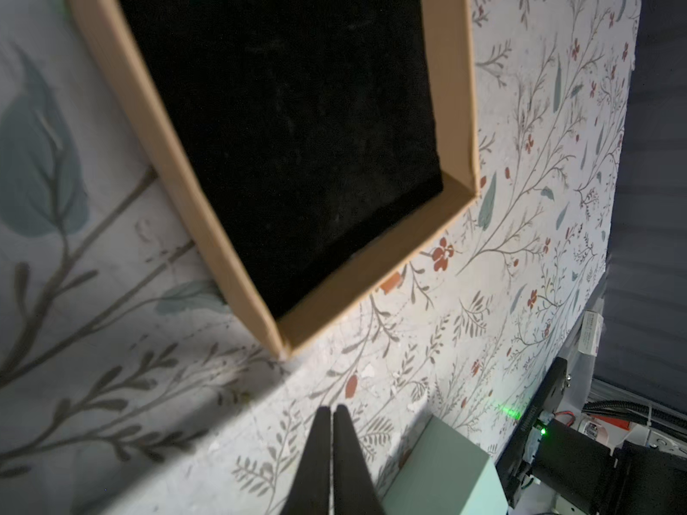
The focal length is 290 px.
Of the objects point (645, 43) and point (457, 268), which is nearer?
point (457, 268)

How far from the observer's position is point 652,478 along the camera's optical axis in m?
0.259

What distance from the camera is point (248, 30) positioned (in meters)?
0.066

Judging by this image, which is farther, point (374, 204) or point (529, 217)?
point (529, 217)

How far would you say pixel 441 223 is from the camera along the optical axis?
0.097 meters

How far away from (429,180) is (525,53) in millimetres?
132

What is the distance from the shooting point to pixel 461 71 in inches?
3.52

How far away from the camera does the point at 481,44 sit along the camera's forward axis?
0.472 ft

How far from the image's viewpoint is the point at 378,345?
137mm

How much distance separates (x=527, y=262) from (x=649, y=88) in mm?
308

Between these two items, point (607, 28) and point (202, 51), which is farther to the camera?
point (607, 28)

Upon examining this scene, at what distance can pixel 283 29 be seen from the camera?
0.233 ft

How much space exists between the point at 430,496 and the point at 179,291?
0.169m

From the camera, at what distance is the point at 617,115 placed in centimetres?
32.9

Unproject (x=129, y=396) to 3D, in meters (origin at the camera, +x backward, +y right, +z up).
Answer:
(-0.073, -0.056, -0.034)

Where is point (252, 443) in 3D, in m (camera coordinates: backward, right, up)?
(-0.101, -0.032, -0.062)
